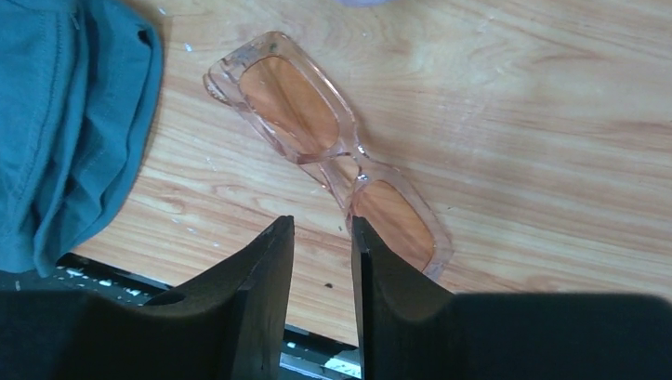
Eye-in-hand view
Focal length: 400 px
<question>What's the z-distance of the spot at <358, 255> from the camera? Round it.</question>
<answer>approx. 4in</answer>
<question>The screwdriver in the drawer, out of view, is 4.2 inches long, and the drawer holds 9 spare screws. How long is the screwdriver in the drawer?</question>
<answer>4.2 inches</answer>
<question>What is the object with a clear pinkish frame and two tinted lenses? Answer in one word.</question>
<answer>Sunglasses</answer>
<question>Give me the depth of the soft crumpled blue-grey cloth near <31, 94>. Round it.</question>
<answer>approx. 8in</answer>
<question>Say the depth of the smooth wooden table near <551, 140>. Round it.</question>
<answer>approx. 7in</answer>
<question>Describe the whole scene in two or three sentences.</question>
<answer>A pair of glasses with a clear pinkish frame and orange-brown lenses lies on a light wooden surface, with the dark jaws of a gripper reaching in from the bottom. A folded teal cloth sits at the left, and a bit of something pale purple shows at the top edge.</answer>
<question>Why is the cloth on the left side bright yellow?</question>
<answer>The cloth on the left isn't yellow; it is teal blue.</answer>
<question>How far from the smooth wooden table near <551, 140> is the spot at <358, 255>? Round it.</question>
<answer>approx. 5in</answer>
